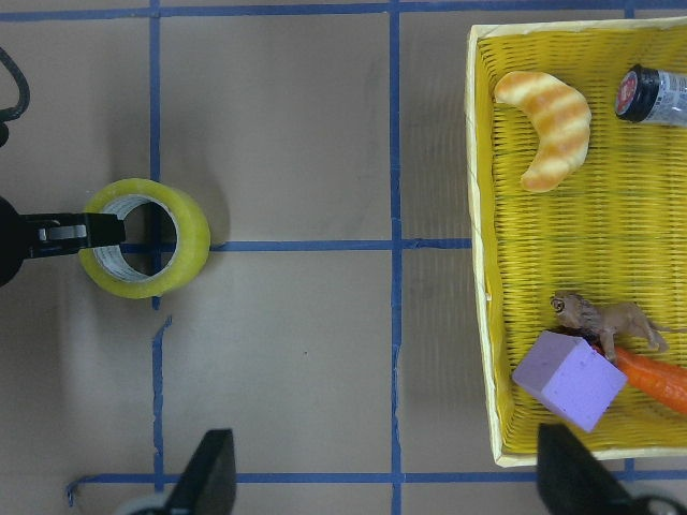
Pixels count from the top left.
In this image, the depth of point 129,30 is roughly 499 mm.
The front-to-back separation from point 586,483 back to point 415,32 is 377 mm.
Relative to the camera, point 414,351 sits at a depth of 498 mm.
The vector from point 415,32 to point 276,130 has a length of 168 mm.
Point 346,348 lies at roughly 500 mm from the camera.
